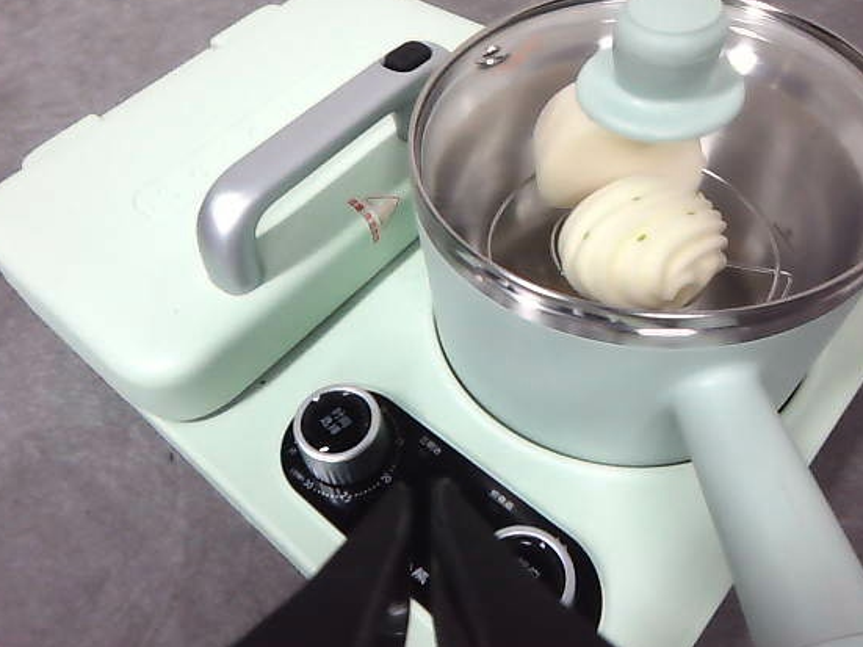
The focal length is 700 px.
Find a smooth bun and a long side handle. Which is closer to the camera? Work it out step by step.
Smooth bun: at (581, 151), depth ≈ 26.8 cm
Long side handle: at (774, 530), depth ≈ 17.8 cm
Depths: 17.8 < 26.8
Answer: long side handle
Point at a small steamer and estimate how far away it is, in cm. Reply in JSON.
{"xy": [641, 325], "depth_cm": 19.3}
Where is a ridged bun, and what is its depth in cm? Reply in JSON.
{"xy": [641, 245], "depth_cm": 23.9}
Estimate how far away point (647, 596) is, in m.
0.234
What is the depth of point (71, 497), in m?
0.334
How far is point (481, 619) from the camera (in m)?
0.079
